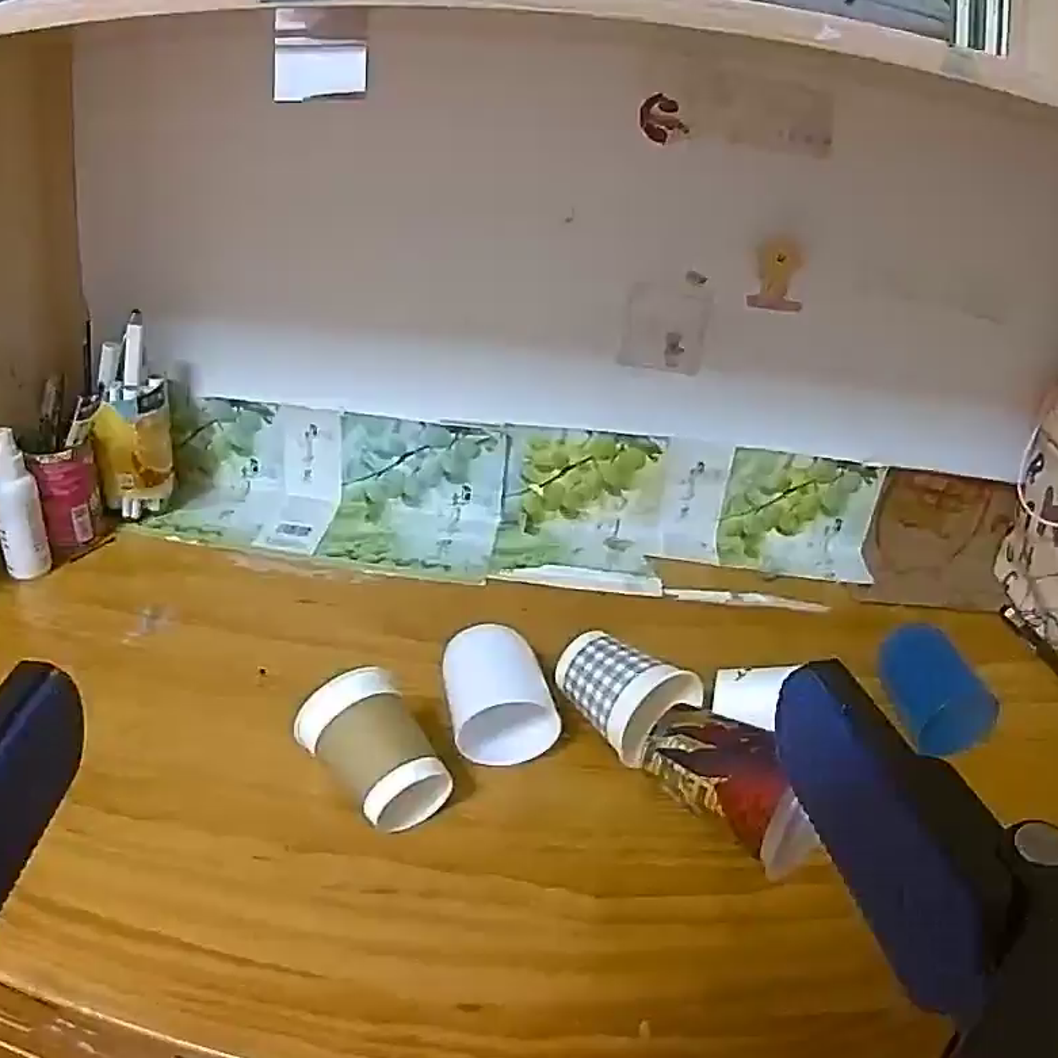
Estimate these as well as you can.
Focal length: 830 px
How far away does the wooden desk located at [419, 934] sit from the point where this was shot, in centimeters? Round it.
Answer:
The wooden desk located at [419, 934] sits about 38 cm away.
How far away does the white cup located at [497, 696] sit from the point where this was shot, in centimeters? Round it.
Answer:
The white cup located at [497, 696] sits about 48 cm away.
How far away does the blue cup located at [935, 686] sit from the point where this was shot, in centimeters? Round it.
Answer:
The blue cup located at [935, 686] sits about 49 cm away.
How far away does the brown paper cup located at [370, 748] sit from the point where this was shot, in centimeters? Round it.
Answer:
The brown paper cup located at [370, 748] sits about 44 cm away.
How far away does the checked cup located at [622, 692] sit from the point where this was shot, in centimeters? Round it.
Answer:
The checked cup located at [622, 692] sits about 48 cm away.
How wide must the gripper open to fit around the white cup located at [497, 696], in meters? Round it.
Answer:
It's about 0.07 m across.
